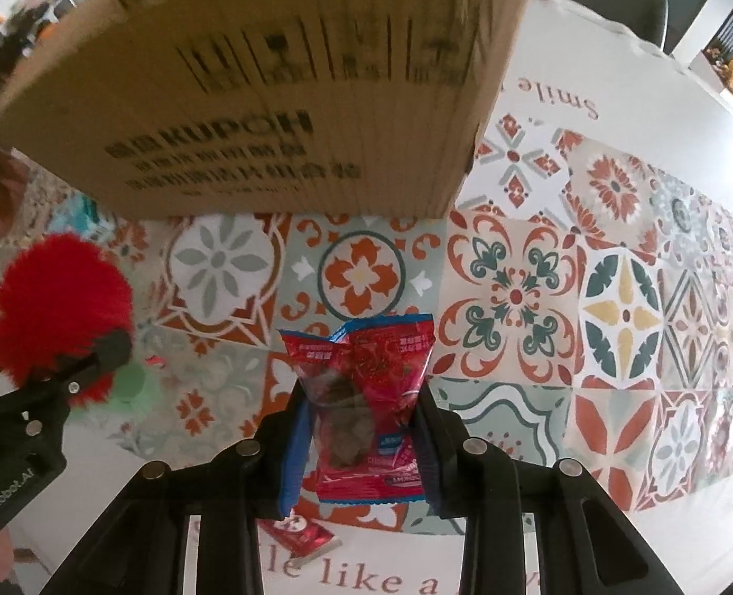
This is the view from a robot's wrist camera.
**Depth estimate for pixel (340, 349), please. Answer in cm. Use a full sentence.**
Pixel (340, 349) appears at a camera distance of 10.7 centimetres.

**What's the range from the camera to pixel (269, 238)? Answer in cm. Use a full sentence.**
The depth of pixel (269, 238) is 19.2 centimetres.

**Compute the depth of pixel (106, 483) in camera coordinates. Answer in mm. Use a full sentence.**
The camera is separated from pixel (106, 483) by 169 millimetres.

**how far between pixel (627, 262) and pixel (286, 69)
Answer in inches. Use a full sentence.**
Going straight from pixel (627, 262) to pixel (286, 69) covers 9.3 inches.

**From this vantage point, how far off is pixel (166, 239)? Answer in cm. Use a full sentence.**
From the viewpoint of this photo, pixel (166, 239) is 19.8 centimetres away.

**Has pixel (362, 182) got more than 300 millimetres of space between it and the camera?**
No.

